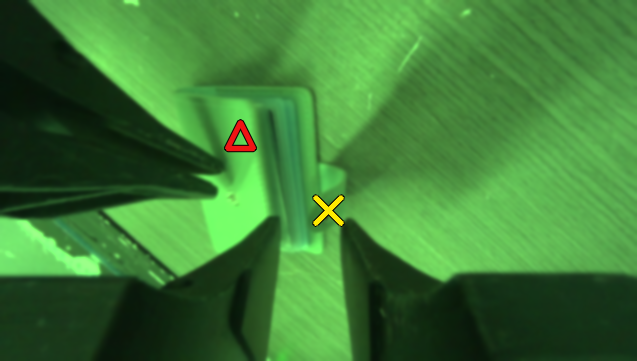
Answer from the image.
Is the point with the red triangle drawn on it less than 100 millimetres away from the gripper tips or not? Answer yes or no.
yes
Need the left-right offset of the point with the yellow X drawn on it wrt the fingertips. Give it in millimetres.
right by 10
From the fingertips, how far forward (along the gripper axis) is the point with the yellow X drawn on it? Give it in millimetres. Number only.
16
